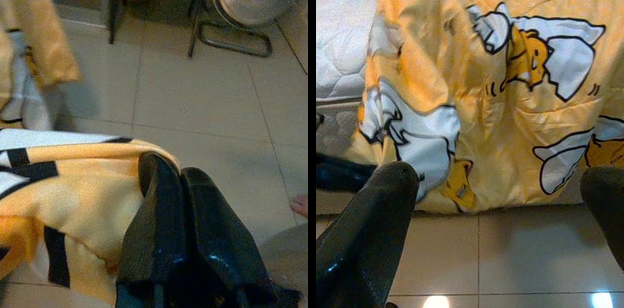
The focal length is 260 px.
How far does the point at (338, 72) lie from the point of view of this shot?
Answer:
51.3 centimetres
the camera and the point at (468, 255) more than 170 centimetres apart?
Answer:
no
Am I right that the point at (347, 73) is closer to the camera than the point at (471, 114), or not?
Answer:
no
quick q: the hanging blanket seen at (520, 108) under 67 centimetres from the cam?
Answer:
yes
need distance the hanging blanket seen at (520, 108) to the point at (569, 44)
Answer:
12.2 centimetres
The point at (530, 125) — depth?
Answer:
44.8 centimetres
Along the viewing direction, how far away is the point at (569, 44)?
Answer:
38.1 centimetres
Tell me how far into the scene the point at (484, 163) sits, measured from the camera.
Answer:
54.1 centimetres
